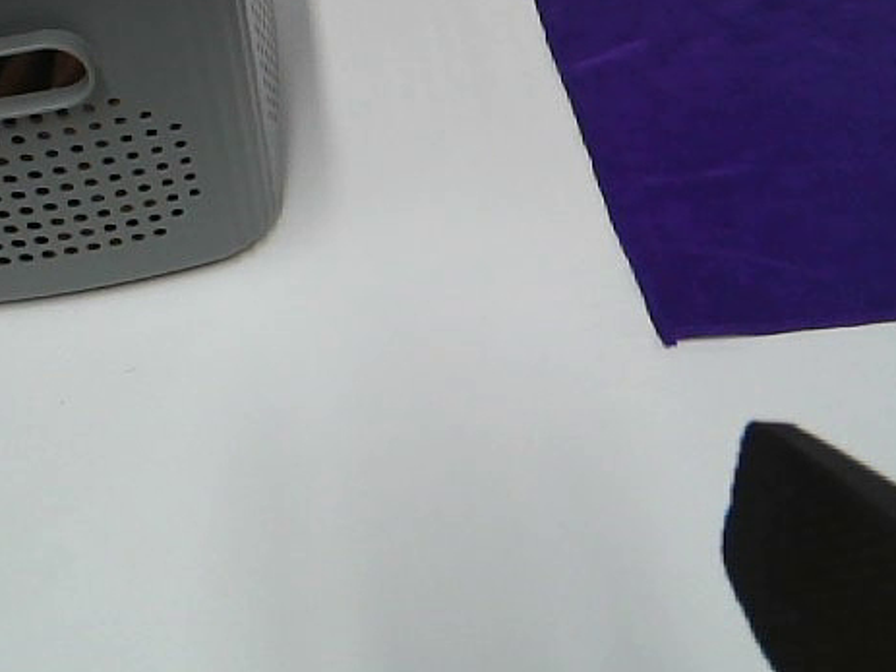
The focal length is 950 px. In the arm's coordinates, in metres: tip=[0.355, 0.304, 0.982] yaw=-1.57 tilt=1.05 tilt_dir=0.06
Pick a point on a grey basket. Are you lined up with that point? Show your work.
Grey basket: pixel (130, 173)
Spot straight below the gripper: below the image
Gap right in the image ~ -0.106 m
Gap up in the image ~ 0.229 m
Image right, in the arm's axes = (cos(yaw), sin(yaw)) = (cos(-1.57), sin(-1.57)) = (0.001, -1.000)
Image up, in the arm's axes = (-sin(yaw), cos(yaw)) = (1.000, 0.001)
Move = gap right * image right + gap up * image up = -0.106 * (0.001, -1.000) + 0.229 * (1.000, 0.001) = (0.229, 0.106) m
Goal = tip + move = (0.355, 0.304) + (0.229, 0.106) = (0.584, 0.410) m
Distance to move = sqrt(0.229**2 + 0.106**2) = 0.252 m
Lined up (within 0.02 m)? 0.252 >= 0.02, so no
